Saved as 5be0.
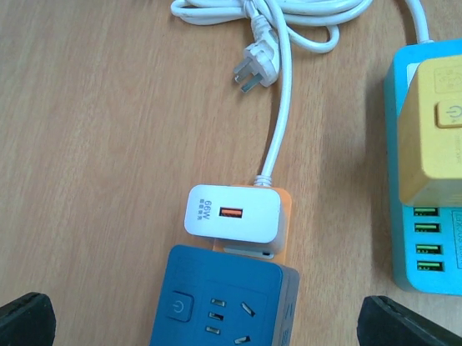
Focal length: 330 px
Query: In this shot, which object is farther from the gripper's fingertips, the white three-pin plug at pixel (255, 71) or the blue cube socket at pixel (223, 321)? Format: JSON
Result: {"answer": "white three-pin plug"}
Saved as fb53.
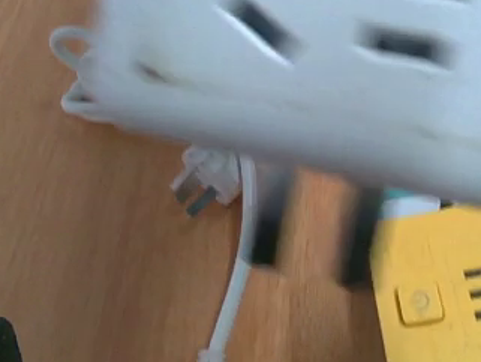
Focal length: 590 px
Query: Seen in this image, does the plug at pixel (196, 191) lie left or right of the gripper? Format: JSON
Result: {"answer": "left"}
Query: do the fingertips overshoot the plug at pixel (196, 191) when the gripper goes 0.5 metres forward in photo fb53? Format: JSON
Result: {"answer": true}
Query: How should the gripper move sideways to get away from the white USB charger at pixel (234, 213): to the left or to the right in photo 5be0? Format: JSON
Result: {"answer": "left"}
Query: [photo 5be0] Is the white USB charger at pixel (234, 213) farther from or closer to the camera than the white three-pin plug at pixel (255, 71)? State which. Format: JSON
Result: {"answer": "closer"}
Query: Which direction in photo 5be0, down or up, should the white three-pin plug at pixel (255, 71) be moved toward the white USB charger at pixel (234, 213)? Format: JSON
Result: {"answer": "down"}
